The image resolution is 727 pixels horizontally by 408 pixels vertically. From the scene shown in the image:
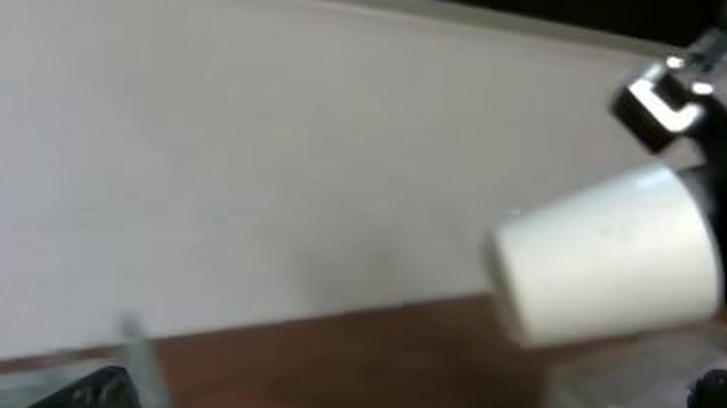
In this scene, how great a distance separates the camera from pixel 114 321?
1.961 ft

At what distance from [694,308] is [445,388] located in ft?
1.363

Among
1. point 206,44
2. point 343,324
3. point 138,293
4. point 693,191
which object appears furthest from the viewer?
point 343,324

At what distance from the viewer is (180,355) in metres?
0.611

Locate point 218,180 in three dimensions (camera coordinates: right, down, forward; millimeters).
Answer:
(-138, -23, 586)

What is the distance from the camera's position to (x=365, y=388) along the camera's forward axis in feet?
2.035

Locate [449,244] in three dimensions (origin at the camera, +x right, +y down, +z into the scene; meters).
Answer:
(0.115, 0.053, 0.783)

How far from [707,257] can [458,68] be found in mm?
451

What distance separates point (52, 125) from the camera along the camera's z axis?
49.6cm

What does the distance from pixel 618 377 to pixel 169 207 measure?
1.681ft

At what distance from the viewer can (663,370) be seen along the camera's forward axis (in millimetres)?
692

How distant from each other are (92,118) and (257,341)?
287mm

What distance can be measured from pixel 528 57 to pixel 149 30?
434mm

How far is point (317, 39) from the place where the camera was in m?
0.572

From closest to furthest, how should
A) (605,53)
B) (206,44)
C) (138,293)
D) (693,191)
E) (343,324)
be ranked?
1. (693,191)
2. (206,44)
3. (138,293)
4. (343,324)
5. (605,53)

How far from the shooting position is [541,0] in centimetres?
70.5

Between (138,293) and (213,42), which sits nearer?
(213,42)

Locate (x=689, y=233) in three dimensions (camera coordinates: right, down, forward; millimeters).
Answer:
(147, 13, 258)

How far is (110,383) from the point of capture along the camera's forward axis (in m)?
0.091

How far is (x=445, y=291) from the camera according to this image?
0.821 metres

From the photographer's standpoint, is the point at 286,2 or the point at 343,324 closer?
the point at 286,2

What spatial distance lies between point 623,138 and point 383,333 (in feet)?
1.565
